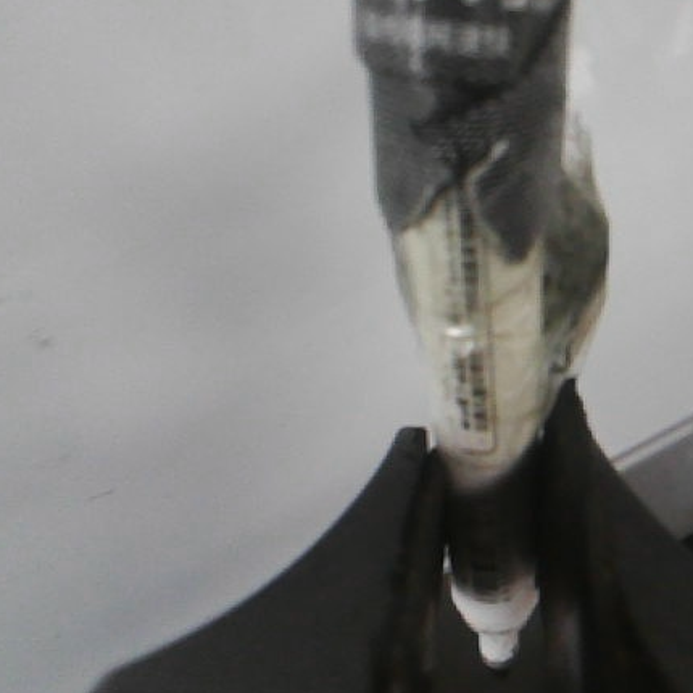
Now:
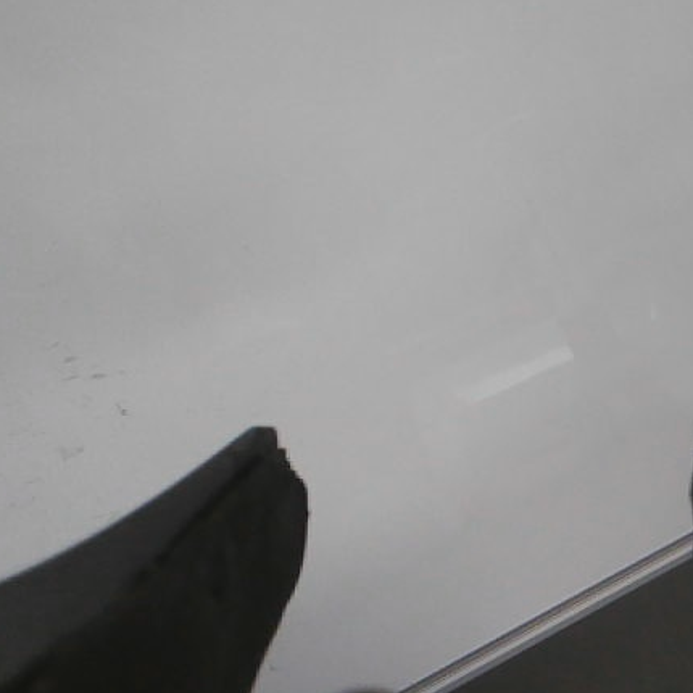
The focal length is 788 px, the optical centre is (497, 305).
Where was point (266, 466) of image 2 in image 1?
on the gripper
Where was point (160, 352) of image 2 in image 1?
[65, 270]
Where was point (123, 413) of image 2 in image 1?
[31, 354]
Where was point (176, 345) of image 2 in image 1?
[89, 259]
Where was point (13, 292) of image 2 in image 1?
out of view
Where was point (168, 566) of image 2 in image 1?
on the gripper
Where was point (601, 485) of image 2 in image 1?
[680, 341]
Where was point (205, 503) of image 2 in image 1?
on the gripper
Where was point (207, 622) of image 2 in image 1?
on the gripper
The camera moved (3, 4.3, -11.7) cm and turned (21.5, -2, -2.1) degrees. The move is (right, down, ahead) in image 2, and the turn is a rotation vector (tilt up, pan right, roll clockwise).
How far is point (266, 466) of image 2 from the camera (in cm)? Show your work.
Match in image 1: it moves with the camera, so can't triangulate
Depth by eye ≈ 10.4 cm
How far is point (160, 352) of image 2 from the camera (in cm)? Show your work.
Match in image 1: (65, 270)
Lens distortion: small
Corrected for the turn = (65, 270) rotated by (-21.5, 2, 2.1) degrees = (75, 557)
Shift in y = 557 - 352 = 205 px
Pixels from centre = 557 - 305 = 252 px
Depth = (focal length · move down - pixels from centre · move ahead) / shift = (788 · 4.3 - 252 · (-11.7)) / 205 = (3388.4 - (-2948.4)) / 205 = 6336.8 / 205 = 30.9 cm
